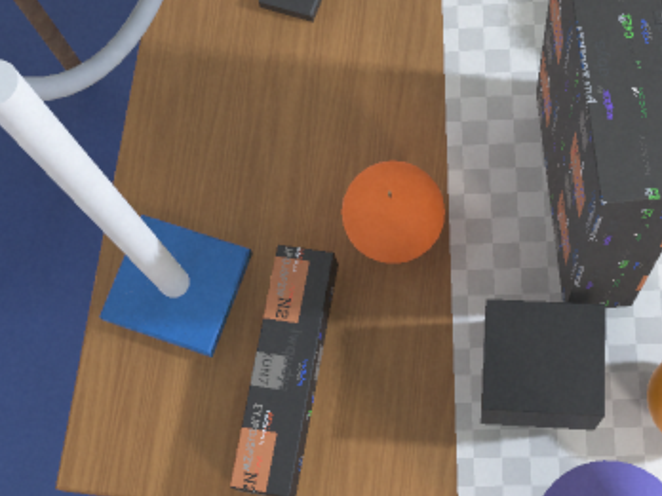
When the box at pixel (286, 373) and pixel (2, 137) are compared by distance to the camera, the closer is the box at pixel (286, 373).
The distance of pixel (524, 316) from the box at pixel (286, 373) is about 18.8 centimetres.
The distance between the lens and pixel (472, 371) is 93.8 centimetres.
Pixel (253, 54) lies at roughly 103.9 centimetres from the camera.
